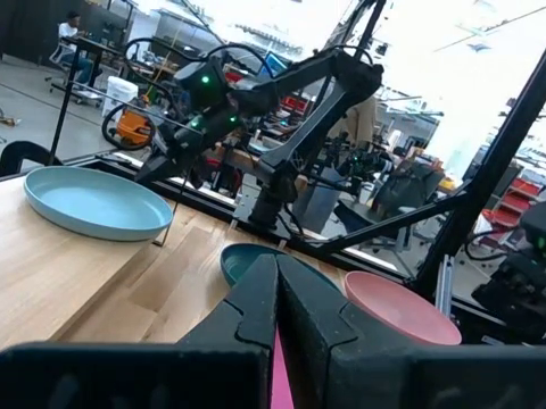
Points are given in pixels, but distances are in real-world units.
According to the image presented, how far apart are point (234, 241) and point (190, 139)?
21.4 centimetres

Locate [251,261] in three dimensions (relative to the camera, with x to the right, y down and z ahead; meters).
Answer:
(-0.036, 0.095, 0.611)

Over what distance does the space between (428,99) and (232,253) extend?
468.5 centimetres

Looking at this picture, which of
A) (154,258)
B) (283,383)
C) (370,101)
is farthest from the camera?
(370,101)

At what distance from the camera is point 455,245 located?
31.12 inches

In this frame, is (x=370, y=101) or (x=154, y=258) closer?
(x=154, y=258)

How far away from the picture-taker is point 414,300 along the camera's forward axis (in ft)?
2.32

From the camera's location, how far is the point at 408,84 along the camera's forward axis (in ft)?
15.23

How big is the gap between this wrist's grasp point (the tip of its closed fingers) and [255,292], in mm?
33

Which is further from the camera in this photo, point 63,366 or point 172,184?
point 172,184

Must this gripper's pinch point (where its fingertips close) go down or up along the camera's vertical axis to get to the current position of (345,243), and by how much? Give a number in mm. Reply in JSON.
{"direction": "down", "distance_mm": 64}

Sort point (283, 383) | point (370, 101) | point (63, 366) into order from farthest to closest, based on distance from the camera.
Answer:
1. point (370, 101)
2. point (283, 383)
3. point (63, 366)

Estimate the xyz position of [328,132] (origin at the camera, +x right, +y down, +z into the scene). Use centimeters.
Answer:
(10.9, -14.5, 75.2)

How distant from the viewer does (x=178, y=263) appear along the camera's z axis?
53.7cm

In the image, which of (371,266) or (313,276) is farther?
(371,266)

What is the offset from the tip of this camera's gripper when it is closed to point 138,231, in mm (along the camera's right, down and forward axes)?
(-162, 12, 316)

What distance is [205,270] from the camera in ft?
1.80

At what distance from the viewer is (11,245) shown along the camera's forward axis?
1.153 feet

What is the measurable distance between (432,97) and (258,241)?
4.56 metres

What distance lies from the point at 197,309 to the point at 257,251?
200 millimetres

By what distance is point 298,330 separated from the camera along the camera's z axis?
7.8cm

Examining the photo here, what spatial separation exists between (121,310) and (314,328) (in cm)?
37.6

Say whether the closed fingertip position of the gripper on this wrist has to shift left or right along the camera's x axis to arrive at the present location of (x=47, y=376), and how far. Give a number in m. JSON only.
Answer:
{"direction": "left", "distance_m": 0.023}

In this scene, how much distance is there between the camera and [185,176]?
0.64 metres

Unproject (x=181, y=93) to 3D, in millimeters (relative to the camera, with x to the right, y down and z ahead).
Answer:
(-150, -181, 592)

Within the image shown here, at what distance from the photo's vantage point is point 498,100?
176.26 inches

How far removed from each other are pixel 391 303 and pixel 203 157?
1.423 ft
